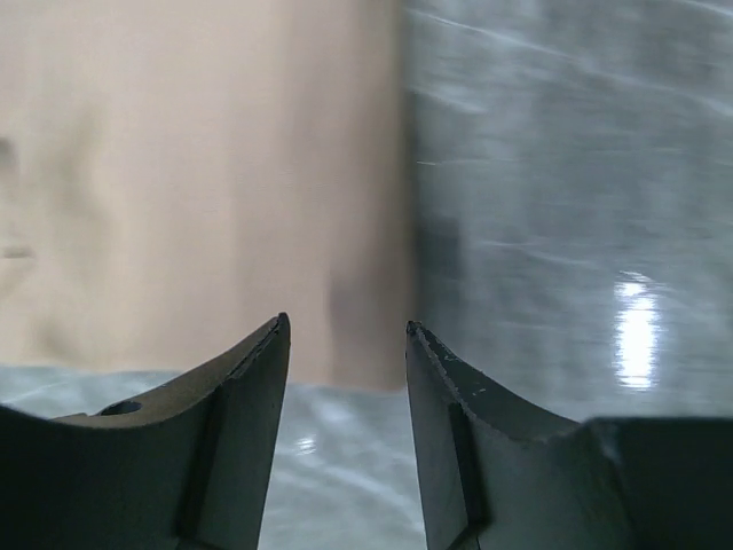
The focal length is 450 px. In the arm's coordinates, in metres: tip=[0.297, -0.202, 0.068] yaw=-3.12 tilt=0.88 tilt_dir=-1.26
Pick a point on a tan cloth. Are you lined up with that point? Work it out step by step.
Tan cloth: at (202, 183)
Spot straight below the gripper: (392, 312)
Gap right in the picture ≈ -0.099 m
Gap up in the picture ≈ 0.060 m
Picture right, in the arm's axes = (cos(yaw), sin(yaw)) = (cos(-3.12), sin(-3.12)) = (-1.000, -0.022)
Picture up, in the arm's axes = (-sin(yaw), cos(yaw)) = (0.022, -1.000)
Move = gap right × picture right + gap up × picture up = -0.099 × (-1.000, -0.022) + 0.060 × (0.022, -1.000) = (0.100, -0.058) m
Target = tip + move = (0.297, -0.202) + (0.100, -0.058) = (0.397, -0.260) m
Distance to move = √(0.100² + (-0.058)²) = 0.116 m
Lined up (within 0.02 m)? 0.116 ≥ 0.02, so no
